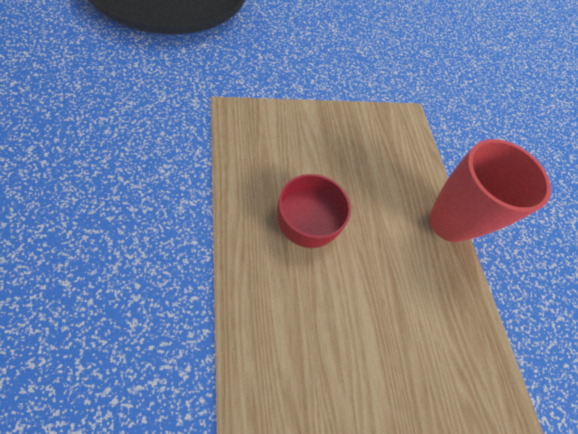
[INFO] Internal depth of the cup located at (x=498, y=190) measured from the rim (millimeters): 67
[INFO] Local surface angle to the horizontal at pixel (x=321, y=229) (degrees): 0
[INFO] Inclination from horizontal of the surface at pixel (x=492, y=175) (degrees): 83
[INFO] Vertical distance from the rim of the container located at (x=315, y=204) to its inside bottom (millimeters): 18
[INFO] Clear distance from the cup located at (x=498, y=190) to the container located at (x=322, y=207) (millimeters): 70
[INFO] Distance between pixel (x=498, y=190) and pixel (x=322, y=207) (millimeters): 136
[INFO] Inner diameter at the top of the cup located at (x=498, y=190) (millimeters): 52
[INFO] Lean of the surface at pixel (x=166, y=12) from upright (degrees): 90
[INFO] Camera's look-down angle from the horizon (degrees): 61
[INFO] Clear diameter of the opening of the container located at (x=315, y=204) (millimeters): 50
